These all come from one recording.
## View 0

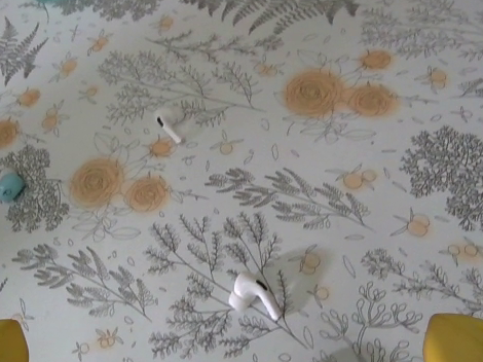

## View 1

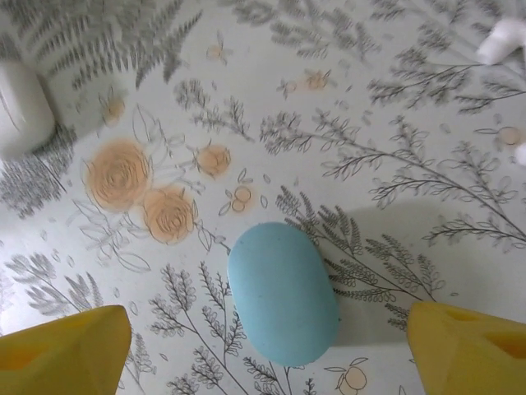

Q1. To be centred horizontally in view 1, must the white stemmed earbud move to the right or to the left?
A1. left

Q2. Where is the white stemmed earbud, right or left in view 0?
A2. left

